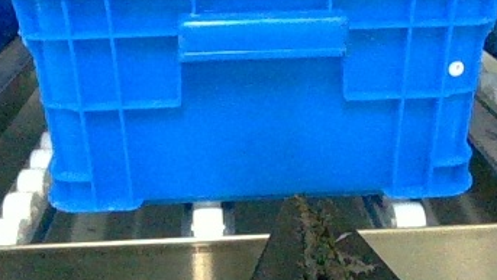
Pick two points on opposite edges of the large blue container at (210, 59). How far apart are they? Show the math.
Physical span ≈ 28.2 cm
Edges: (37, 67), (481, 47)
Apparent span = √((481 - 37)² + (67 - 47)²) = 444 px
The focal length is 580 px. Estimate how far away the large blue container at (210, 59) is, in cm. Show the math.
Distance from the camera = focal length × physical span / apparent span = 580 × 28.2 / 444 = 36.8 cm
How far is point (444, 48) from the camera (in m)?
0.364
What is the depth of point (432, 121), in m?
0.395
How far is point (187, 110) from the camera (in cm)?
39.2
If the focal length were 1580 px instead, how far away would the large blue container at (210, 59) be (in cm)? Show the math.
Distance from the camera = focal length × physical span / apparent span = 1580 × 28.2 / 444 = 100.4 cm
